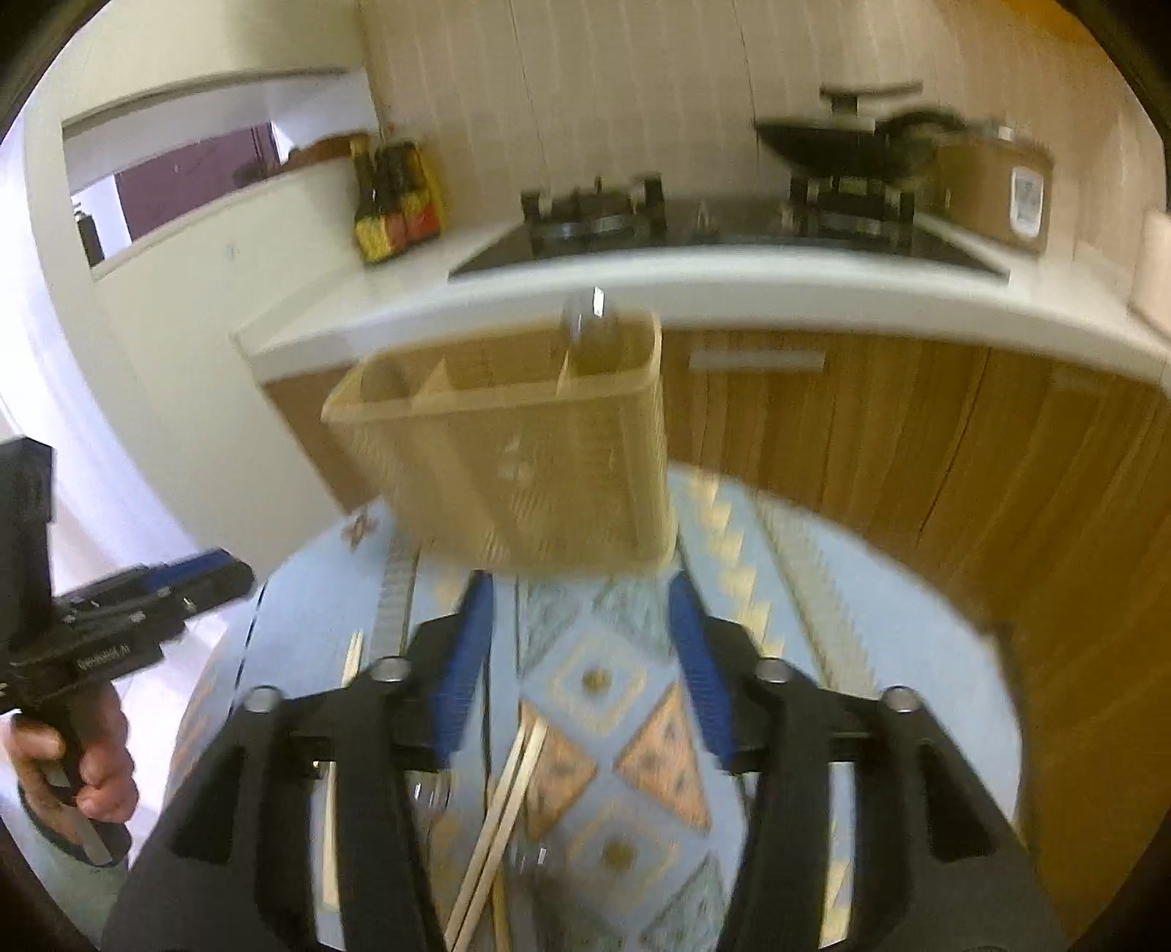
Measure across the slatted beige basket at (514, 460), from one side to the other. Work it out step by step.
Real size ≈ 15.1 cm
Edges: (488, 335), (506, 570)
Apparent size = √((506 − 488)² + (570 − 335)²) = 236 px
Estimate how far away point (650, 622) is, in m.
0.259
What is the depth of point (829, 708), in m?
0.063
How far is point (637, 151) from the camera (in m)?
0.750
